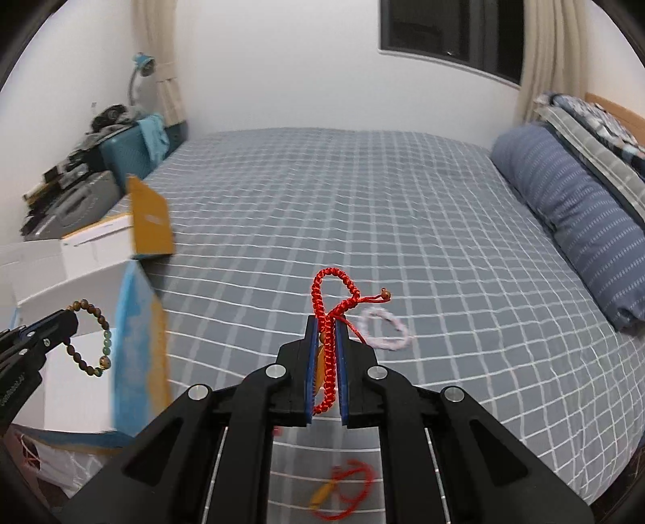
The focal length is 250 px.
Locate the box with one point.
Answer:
(73,387)

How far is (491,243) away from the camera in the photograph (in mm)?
495

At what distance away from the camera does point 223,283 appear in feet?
1.27

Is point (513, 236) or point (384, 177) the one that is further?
point (384, 177)

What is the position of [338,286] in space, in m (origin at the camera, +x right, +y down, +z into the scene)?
(0.014, 0.037, 0.391)

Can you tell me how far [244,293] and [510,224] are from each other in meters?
0.69

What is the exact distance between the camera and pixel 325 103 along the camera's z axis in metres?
0.94

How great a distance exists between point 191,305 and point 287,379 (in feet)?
1.13

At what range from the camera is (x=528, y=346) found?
10.95 inches

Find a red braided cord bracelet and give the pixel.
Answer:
(328, 306)

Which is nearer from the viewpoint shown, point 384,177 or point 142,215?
point 142,215

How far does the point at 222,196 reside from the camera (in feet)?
2.15

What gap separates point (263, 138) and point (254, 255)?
28.86 inches

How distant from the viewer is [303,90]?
0.90m

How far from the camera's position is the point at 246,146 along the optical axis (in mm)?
906

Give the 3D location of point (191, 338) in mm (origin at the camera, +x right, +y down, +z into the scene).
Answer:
(-194, 107, 302)

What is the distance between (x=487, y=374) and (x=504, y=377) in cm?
3.0

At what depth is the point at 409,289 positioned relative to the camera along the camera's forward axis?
1.266 feet

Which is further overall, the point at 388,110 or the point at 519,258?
the point at 388,110
